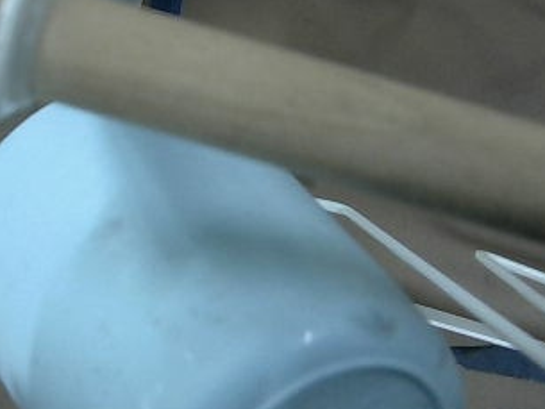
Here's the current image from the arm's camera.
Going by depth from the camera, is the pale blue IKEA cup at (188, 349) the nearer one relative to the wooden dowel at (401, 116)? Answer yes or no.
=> No.
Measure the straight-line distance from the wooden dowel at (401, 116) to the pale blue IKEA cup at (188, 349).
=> 50 mm.
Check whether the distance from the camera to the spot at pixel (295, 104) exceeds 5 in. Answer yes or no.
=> No.
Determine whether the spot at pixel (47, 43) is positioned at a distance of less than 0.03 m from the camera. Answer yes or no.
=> No.
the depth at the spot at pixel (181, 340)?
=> 123 mm.
